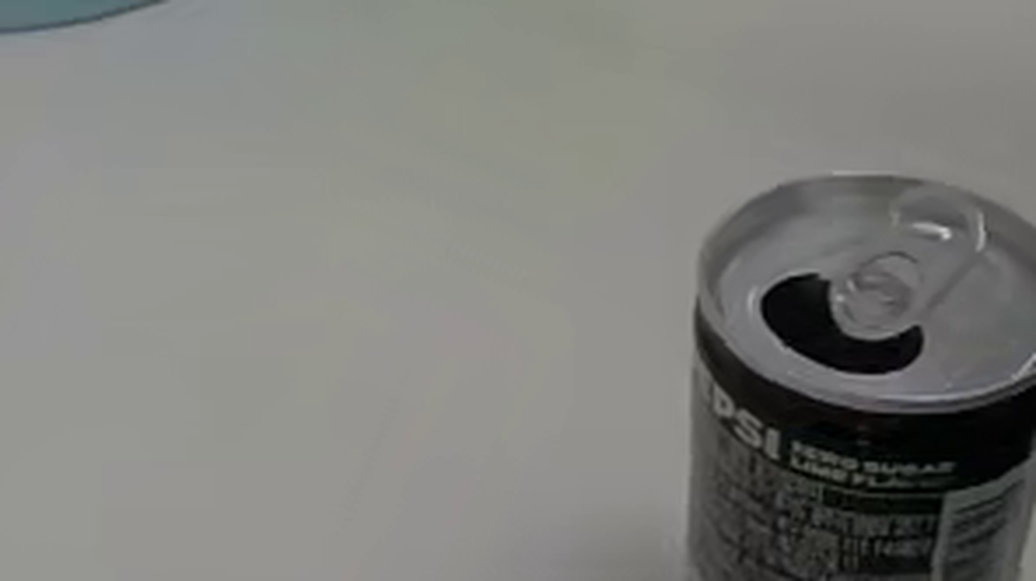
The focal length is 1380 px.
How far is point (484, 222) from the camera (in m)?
0.379
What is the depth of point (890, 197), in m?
0.203
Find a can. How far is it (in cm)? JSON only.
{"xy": [876, 512], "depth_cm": 17.8}
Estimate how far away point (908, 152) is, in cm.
40.9
